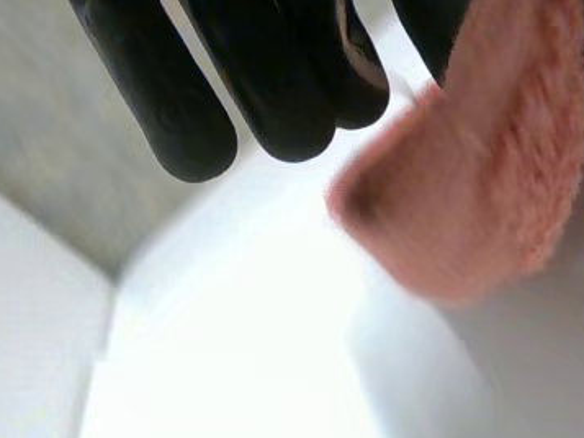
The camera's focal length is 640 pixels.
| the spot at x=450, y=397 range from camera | 24.5 centimeters. |
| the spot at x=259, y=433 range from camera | 32.1 centimeters. |
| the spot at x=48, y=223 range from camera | 69.2 centimeters. |
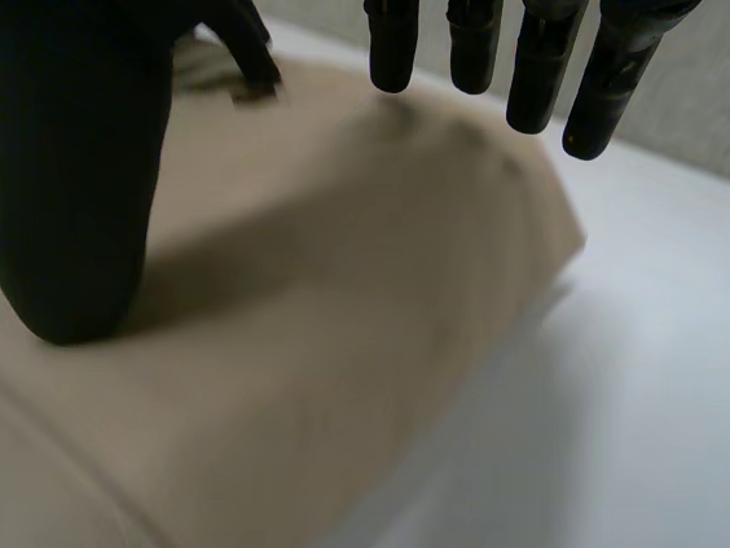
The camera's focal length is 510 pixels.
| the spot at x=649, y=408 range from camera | 19.0 centimeters. |
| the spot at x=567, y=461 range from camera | 16.4 centimeters. |
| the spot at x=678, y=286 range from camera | 27.5 centimeters. |
